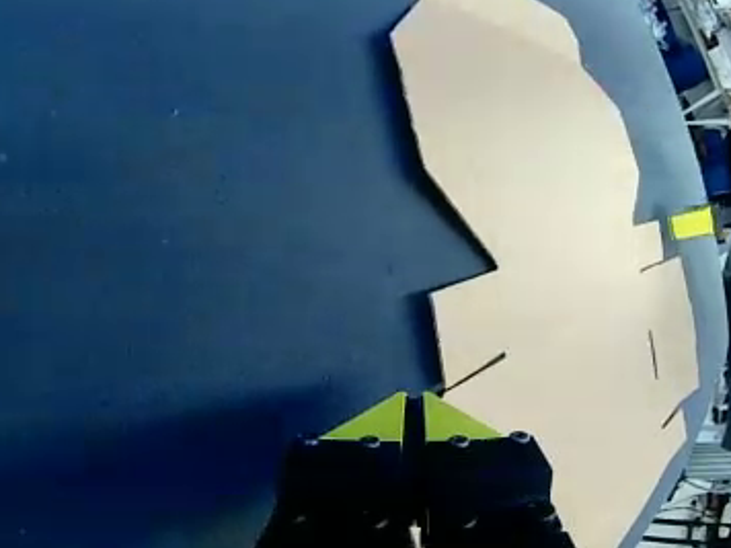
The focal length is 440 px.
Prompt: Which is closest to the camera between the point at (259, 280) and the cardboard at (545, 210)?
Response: the point at (259, 280)

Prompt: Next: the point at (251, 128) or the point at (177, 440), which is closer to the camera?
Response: the point at (177, 440)

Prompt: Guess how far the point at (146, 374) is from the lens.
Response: 9.9 cm

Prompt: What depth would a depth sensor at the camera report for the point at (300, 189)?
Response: 13.3 cm

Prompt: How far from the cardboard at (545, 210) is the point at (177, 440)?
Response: 19.7 cm

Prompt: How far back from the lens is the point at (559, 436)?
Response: 19.3 cm

